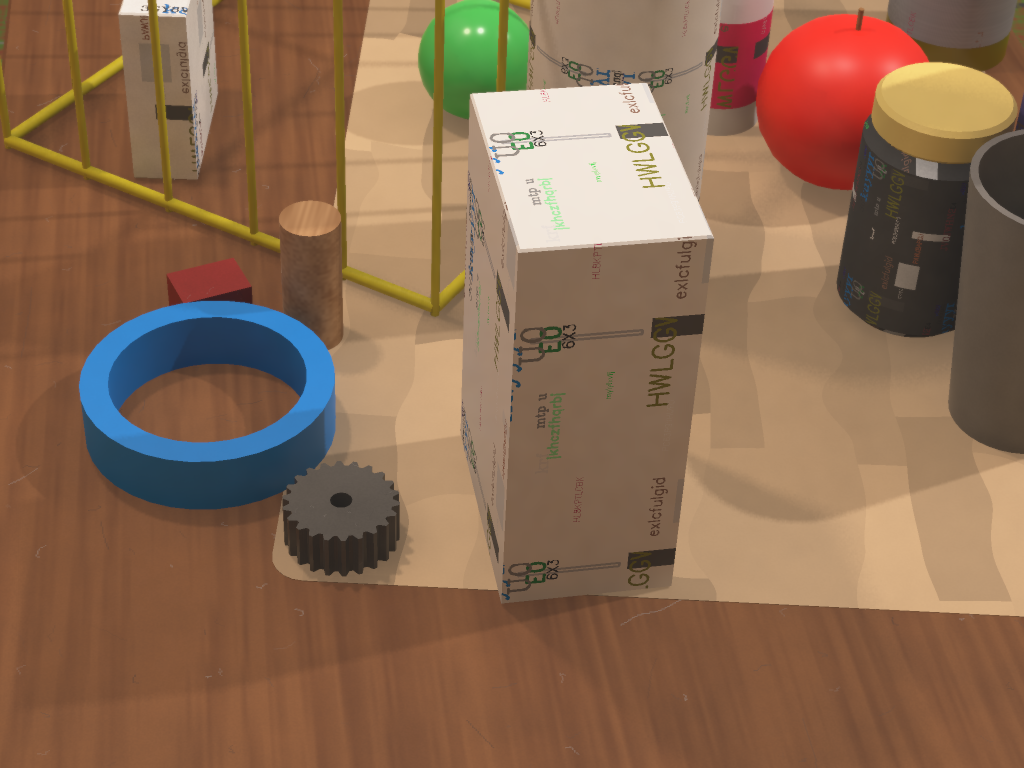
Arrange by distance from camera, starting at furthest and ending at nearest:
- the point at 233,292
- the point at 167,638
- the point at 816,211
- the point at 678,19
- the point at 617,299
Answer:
1. the point at 816,211
2. the point at 233,292
3. the point at 678,19
4. the point at 167,638
5. the point at 617,299

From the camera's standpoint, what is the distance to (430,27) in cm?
95.7

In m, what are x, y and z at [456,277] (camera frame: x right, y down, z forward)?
(-0.024, -0.046, 0.874)

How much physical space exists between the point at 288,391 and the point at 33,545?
0.411ft

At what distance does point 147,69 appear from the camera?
2.936ft

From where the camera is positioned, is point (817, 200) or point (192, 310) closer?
point (192, 310)

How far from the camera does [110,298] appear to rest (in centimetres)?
86.3

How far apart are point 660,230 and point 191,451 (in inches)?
8.32

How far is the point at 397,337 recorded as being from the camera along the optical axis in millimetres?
849

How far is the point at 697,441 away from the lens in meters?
0.81

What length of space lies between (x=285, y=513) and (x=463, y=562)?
0.221 feet

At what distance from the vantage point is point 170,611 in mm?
725

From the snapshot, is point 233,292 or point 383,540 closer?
point 383,540

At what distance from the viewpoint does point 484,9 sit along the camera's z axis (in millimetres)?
949

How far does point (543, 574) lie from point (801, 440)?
0.458ft

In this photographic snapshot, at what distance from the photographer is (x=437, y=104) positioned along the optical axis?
79.4 cm

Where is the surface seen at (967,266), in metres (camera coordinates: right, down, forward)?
(0.172, -0.044, 0.774)
